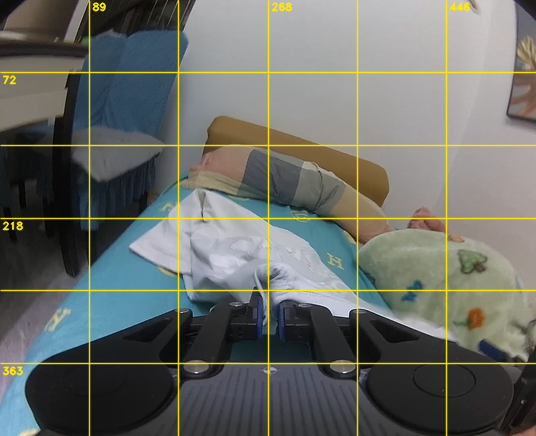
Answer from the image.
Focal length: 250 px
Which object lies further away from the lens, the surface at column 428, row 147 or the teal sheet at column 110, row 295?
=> surface at column 428, row 147
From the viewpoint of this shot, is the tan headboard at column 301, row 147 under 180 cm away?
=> yep
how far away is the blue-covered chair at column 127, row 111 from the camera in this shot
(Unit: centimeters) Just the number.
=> 84.3
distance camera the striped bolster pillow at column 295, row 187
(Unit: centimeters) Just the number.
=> 72.5
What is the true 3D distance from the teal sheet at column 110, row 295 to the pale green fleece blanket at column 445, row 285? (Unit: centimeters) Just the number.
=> 56.8
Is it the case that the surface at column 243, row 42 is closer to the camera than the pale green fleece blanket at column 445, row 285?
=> nope
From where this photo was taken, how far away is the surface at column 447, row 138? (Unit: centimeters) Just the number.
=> 99.2
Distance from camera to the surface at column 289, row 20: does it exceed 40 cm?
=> yep
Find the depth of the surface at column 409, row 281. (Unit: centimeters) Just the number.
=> 43.2
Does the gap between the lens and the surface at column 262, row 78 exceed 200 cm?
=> nope
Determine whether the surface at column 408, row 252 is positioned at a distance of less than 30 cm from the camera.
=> nope
